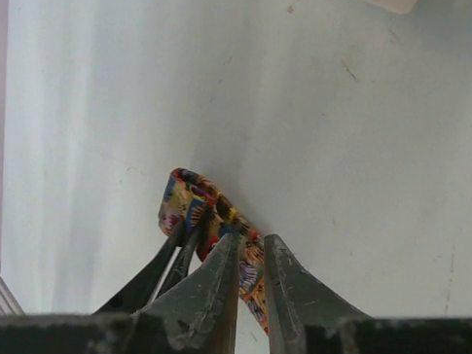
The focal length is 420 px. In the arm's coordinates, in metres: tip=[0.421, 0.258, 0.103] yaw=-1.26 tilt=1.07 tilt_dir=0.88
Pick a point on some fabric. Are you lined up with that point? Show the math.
Fabric: pixel (192, 196)
Going straight down, the gripper lands at: (382, 216)
Gap right in the image ≈ -0.133 m
Gap up in the image ≈ 0.006 m
Image right, in the arm's axes = (cos(yaw), sin(yaw)) = (cos(-1.26), sin(-1.26)) = (0.306, -0.952)
Image up, in the arm's axes = (-sin(yaw), cos(yaw)) = (0.952, 0.306)
Move = gap right · image right + gap up · image up = -0.133 · (0.306, -0.952) + 0.006 · (0.952, 0.306) = (-0.035, 0.128) m
Goal = tip + move = (0.421, 0.258) + (-0.035, 0.128) = (0.386, 0.386) m
Distance to move = √((-0.035)² + 0.128²) = 0.133 m
Lined up (within 0.02 m)? 0.133 ≥ 0.02, so no
